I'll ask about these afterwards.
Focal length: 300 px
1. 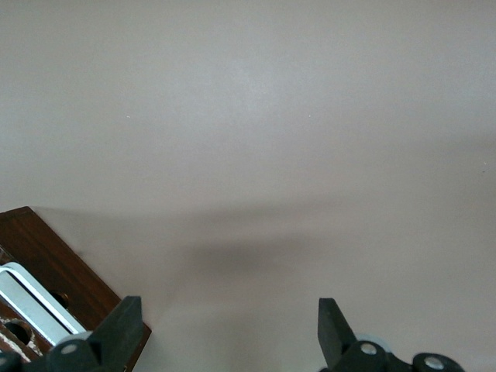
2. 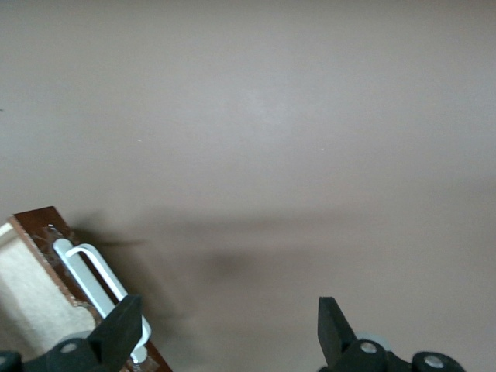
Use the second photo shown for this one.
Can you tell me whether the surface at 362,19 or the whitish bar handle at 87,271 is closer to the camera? That would be the whitish bar handle at 87,271.
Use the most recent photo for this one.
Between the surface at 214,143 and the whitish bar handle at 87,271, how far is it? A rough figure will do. Straight line: 288 mm.
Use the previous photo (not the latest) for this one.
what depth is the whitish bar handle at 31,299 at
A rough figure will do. 443 mm or so.
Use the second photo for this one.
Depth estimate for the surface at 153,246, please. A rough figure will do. 582 mm or so.
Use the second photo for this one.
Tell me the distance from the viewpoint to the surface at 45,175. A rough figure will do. Estimated at 567 mm.
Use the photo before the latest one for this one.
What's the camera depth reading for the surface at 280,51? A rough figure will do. About 532 mm from the camera.
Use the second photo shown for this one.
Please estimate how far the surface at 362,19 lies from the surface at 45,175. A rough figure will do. Straight line: 640 mm.
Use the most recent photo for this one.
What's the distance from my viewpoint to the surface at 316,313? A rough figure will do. 592 mm or so.
